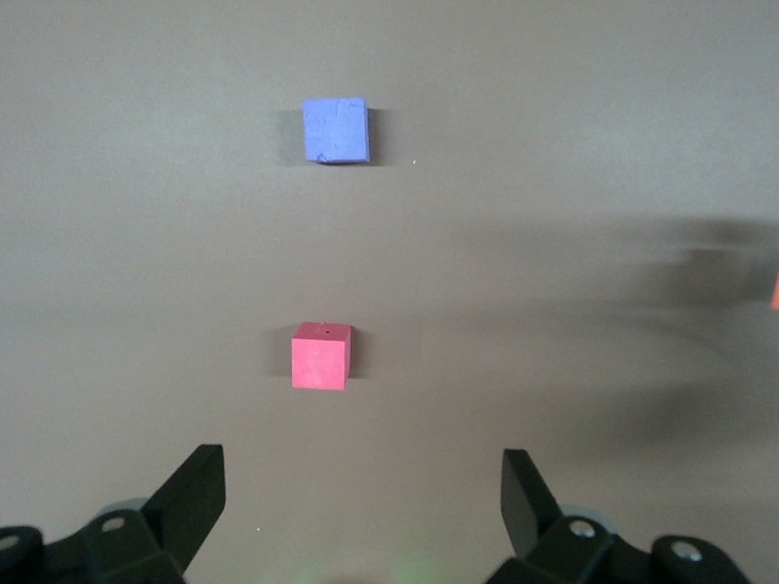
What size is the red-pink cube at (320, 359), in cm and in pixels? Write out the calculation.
Physical size ≈ 7.9 cm
Opposite edges: (320, 388), (322, 322)
Size in pixels = √((322 − 320)² + (388 − 322)²) = 66 px
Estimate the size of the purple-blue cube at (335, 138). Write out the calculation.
Physical size ≈ 6.0 cm
Opposite edges: (334, 99), (337, 162)
Size in pixels = √((337 − 334)² + (162 − 99)²) = 63 px
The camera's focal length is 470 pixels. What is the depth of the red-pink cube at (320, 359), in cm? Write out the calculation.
Distance from the camera = focal length × physical size ÷ size in pixels = 470 × 7.9 ÷ 66 = 56.3 cm
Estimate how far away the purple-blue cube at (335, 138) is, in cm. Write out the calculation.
Distance from the camera = focal length × physical size ÷ size in pixels = 470 × 6.0 ÷ 63 = 44.8 cm
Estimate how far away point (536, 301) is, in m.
0.568
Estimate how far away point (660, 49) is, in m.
0.501
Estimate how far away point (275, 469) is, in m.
0.629
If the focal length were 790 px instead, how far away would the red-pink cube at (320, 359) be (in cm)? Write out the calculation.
Distance from the camera = focal length × physical size ÷ size in pixels = 790 × 7.9 ÷ 66 = 94.6 cm
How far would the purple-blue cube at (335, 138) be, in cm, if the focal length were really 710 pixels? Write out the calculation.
Distance from the camera = focal length × physical size ÷ size in pixels = 710 × 6.0 ÷ 63 = 67.6 cm
